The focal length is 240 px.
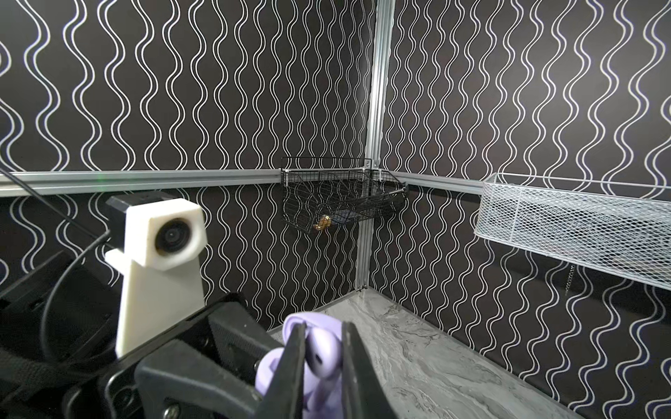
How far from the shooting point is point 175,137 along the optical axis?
0.454 meters

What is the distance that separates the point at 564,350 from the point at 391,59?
813mm

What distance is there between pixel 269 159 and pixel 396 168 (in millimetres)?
418

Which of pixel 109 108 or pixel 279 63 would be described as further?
pixel 279 63

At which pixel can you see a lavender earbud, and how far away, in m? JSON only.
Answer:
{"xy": [323, 357], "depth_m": 0.073}

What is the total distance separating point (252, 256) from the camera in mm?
610

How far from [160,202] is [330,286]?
0.755 meters

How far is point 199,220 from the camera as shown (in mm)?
138

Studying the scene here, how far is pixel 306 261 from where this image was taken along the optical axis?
73.1cm

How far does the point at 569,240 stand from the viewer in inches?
15.43

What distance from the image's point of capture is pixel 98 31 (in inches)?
14.26

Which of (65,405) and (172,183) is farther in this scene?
(172,183)

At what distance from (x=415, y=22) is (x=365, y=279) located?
2.635 feet

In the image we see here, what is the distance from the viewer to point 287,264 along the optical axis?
2.252ft

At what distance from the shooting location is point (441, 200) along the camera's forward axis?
67.4cm

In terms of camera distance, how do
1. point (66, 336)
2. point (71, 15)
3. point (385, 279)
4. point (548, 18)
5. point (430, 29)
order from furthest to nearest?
point (385, 279) > point (430, 29) > point (548, 18) > point (71, 15) > point (66, 336)

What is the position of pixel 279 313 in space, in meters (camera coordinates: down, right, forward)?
(0.306, -0.132, 0.701)

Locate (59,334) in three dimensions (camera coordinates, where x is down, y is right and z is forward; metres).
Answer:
(0.078, -0.166, 0.148)
